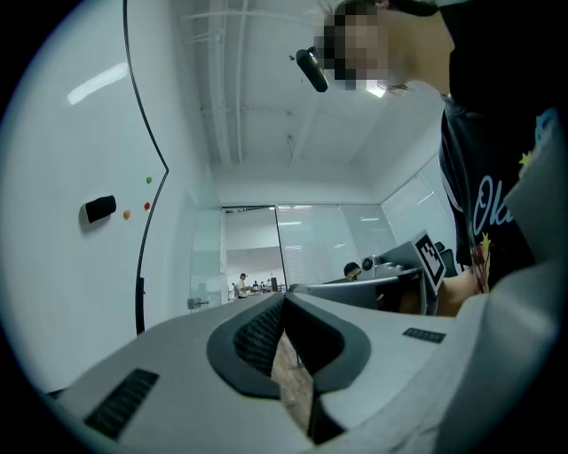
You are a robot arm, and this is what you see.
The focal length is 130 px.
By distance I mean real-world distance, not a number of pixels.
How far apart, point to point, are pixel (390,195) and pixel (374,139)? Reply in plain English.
The vector from pixel (390,195) to pixel (374,139) has a length of 1.23 meters.
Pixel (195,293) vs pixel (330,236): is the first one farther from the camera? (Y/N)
N
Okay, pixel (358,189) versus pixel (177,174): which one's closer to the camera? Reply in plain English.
Of pixel (358,189) and pixel (177,174), the one in front from the camera's view is pixel (177,174).
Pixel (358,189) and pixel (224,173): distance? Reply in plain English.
In the real scene, pixel (358,189) and pixel (224,173) are separated by 2.70 meters, point to point.
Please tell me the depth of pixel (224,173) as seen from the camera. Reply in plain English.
The picture puts pixel (224,173) at a depth of 2.14 meters.
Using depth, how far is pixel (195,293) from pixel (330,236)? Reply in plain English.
distance from pixel (195,293) to pixel (330,236) is roughly 1.84 meters
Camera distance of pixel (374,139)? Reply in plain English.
The camera is separated from pixel (374,139) by 2.19 meters.
